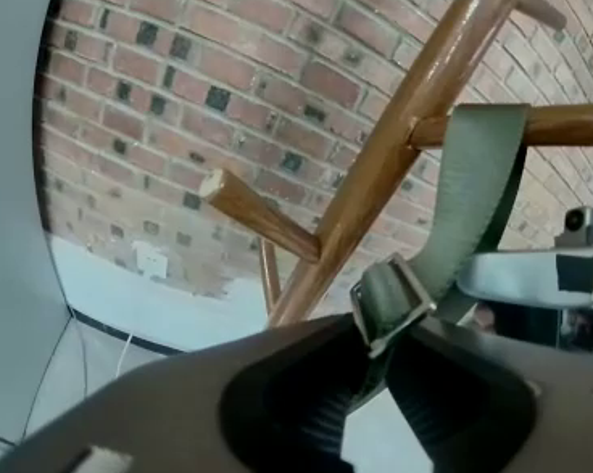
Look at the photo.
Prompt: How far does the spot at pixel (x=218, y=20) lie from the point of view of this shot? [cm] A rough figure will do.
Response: 33 centimeters

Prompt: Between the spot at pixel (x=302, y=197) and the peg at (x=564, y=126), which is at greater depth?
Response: the spot at pixel (x=302, y=197)

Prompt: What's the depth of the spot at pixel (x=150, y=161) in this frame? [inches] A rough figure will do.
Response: 20 inches

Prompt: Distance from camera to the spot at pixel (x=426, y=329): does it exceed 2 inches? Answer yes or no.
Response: yes

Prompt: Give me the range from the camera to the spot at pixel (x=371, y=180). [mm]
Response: 131 millimeters

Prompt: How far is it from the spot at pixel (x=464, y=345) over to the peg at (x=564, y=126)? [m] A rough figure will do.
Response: 0.09 meters

